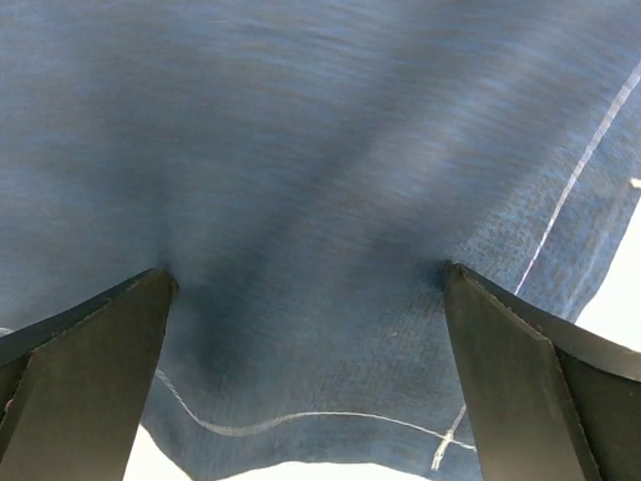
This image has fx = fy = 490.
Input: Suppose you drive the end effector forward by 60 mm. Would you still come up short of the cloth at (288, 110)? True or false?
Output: False.
